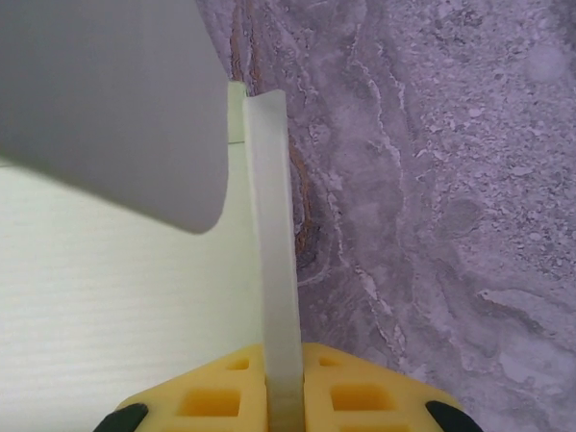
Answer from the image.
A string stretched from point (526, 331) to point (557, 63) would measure 8.3 cm.
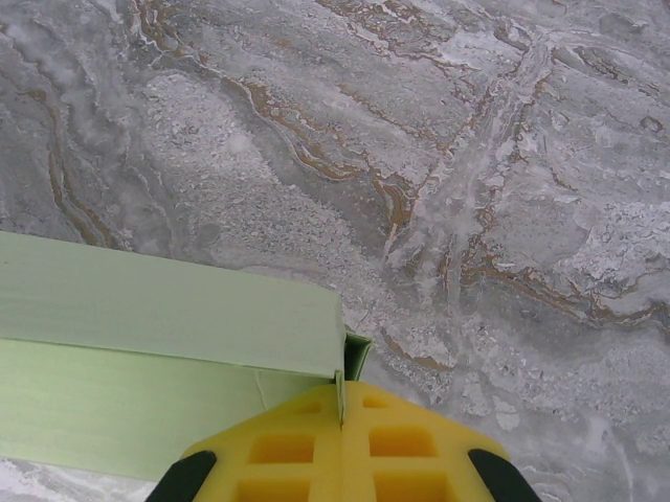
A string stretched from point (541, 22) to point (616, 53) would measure 5.4 cm.
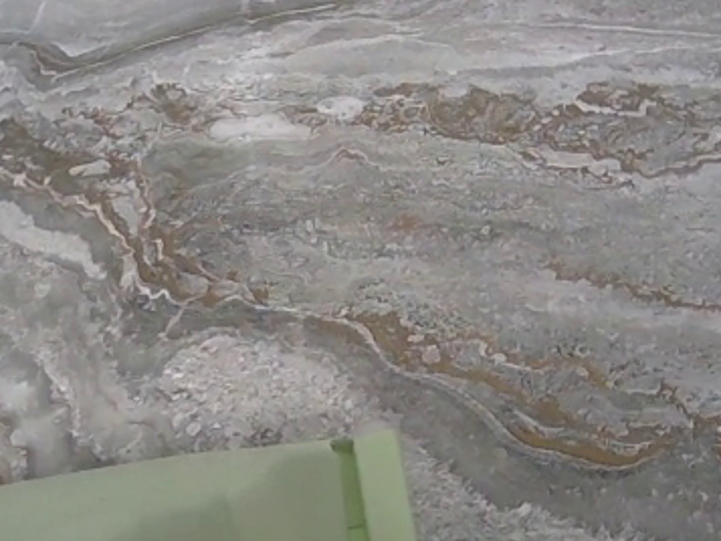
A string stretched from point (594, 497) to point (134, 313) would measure 13.9 cm.
